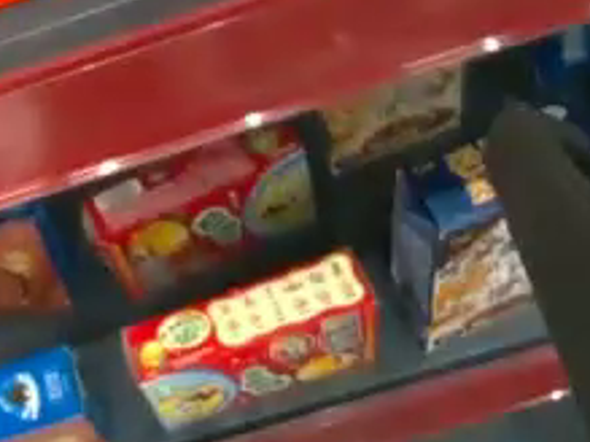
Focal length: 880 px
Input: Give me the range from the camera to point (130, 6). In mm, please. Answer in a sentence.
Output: The z-distance from the camera to point (130, 6) is 244 mm.
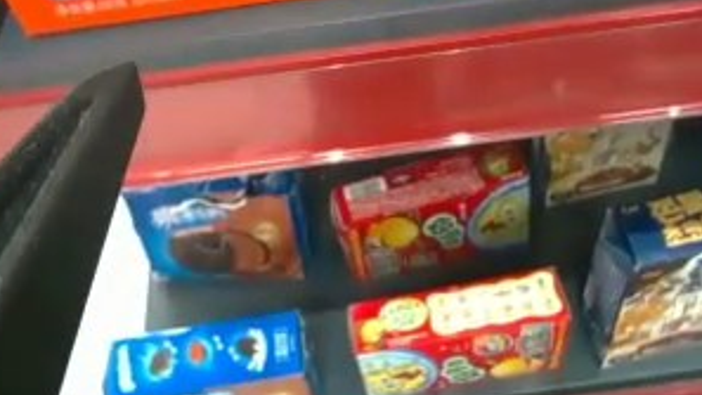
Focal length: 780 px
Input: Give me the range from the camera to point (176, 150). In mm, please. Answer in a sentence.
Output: The z-distance from the camera to point (176, 150) is 268 mm.
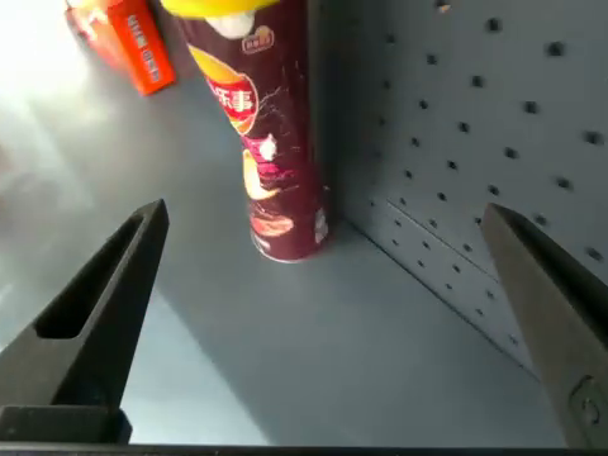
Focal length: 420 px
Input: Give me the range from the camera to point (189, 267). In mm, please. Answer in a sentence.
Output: The z-distance from the camera to point (189, 267) is 357 mm.
